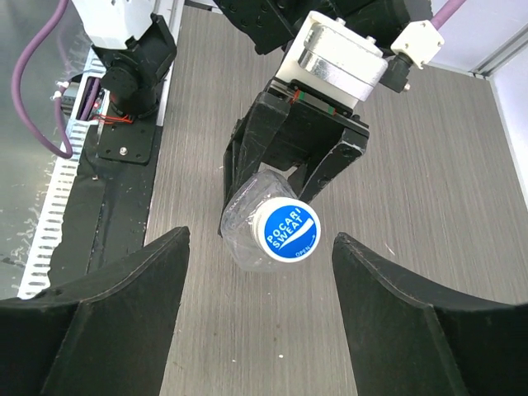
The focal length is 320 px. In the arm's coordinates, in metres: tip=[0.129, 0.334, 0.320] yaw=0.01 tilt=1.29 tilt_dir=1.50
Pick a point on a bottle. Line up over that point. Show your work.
Bottle: pixel (270, 230)
Where the gripper would land: (259, 236)
Offset right in the image ≈ 0.003 m
Offset up in the image ≈ 0.001 m
Image right, in the arm's axes = (cos(yaw), sin(yaw)) = (cos(0.01), sin(0.01)) = (1.000, 0.010)
Image up, in the arm's axes = (-sin(yaw), cos(yaw)) = (-0.010, 1.000)
Move = offset right · image right + offset up · image up = 0.003 · (1.000, 0.010) + 0.001 · (-0.010, 1.000) = (0.003, 0.001) m
Target = tip + move = (0.129, 0.334) + (0.003, 0.001) = (0.132, 0.335) m
Length of the move = √(0.003² + 0.001²) = 0.003 m
Lined up to begin with (within 0.02 m)? 0.003 < 0.02, so yes
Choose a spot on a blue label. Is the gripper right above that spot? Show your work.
Blue label: pixel (290, 228)
Where the gripper would land: (259, 236)
Offset right in the image ≈ 0.012 m
Offset up in the image ≈ 0.001 m
Image right, in the arm's axes = (cos(yaw), sin(yaw)) = (cos(0.01), sin(0.01)) = (1.000, 0.010)
Image up, in the arm's axes = (-sin(yaw), cos(yaw)) = (-0.010, 1.000)
Move = offset right · image right + offset up · image up = 0.012 · (1.000, 0.010) + 0.001 · (-0.010, 1.000) = (0.012, 0.001) m
Target = tip + move = (0.129, 0.334) + (0.012, 0.001) = (0.141, 0.335) m
Length of the move = √(0.012² + 0.001²) = 0.012 m
Lined up (within 0.02 m)? 0.012 < 0.02, so yes
